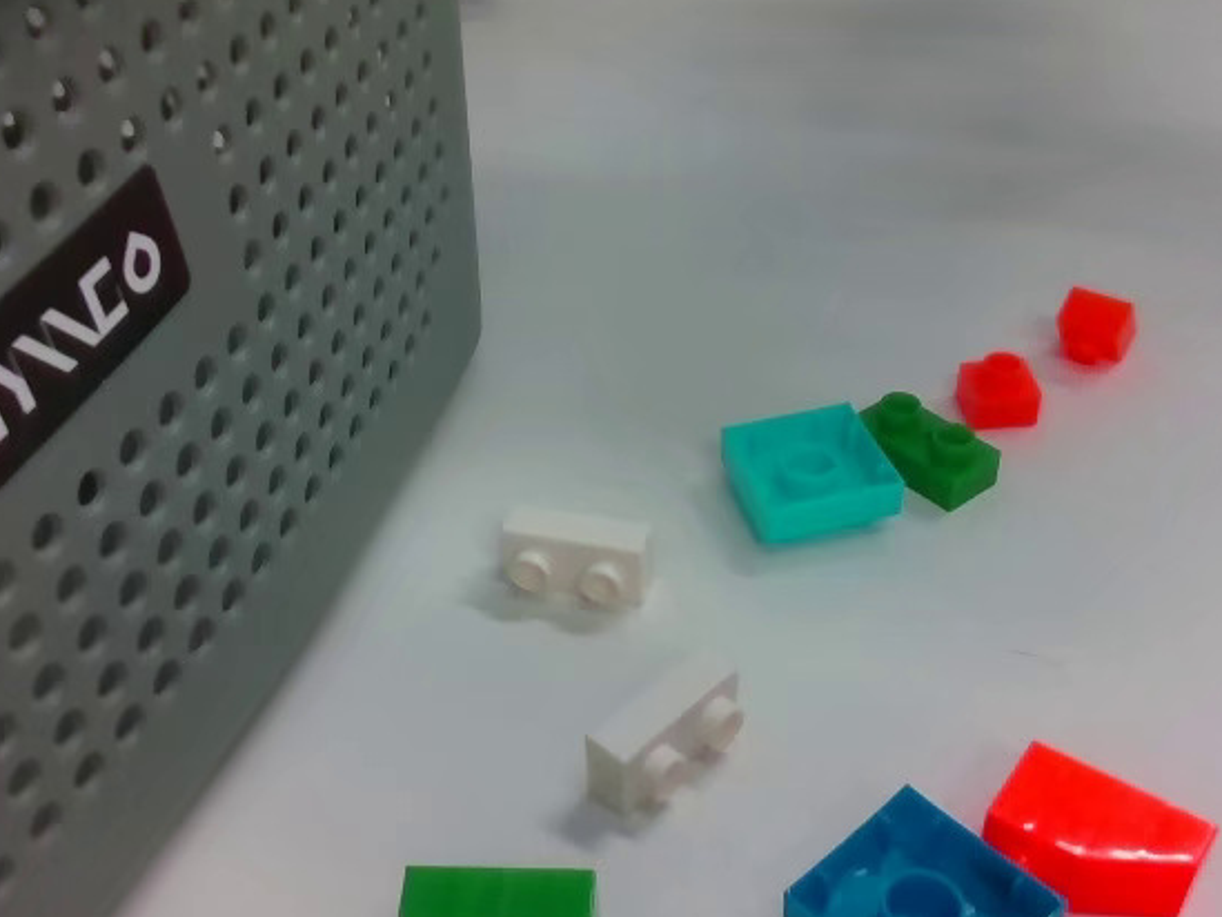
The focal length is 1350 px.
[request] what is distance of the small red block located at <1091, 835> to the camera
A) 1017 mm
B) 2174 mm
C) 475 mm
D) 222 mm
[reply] D)
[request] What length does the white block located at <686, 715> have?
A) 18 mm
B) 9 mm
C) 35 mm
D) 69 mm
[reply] C)
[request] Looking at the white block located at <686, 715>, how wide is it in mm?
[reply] 15 mm
